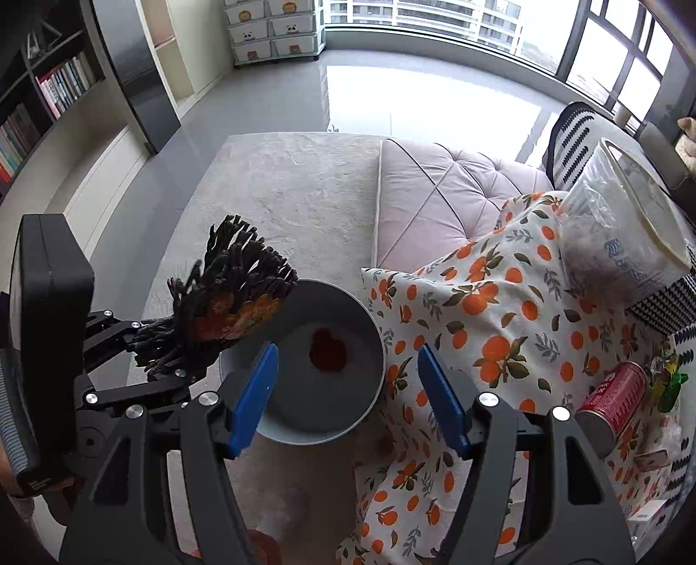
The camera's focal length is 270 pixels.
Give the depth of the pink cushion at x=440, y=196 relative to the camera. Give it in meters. about 0.664 m
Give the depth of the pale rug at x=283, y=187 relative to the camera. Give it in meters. about 0.825 m
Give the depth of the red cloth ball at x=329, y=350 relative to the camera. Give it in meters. about 0.562 m
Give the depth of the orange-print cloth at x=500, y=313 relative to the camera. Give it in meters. about 0.223 m
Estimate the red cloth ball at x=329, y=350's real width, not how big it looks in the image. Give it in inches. about 3.2 in
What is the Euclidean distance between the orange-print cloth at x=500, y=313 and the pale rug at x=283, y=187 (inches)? about 30.5 in
